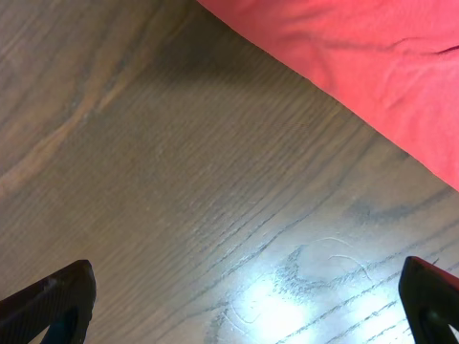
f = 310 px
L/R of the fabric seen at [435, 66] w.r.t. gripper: Right.
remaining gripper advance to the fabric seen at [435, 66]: 15 cm.
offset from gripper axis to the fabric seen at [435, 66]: Right: 13 cm and up: 5 cm.
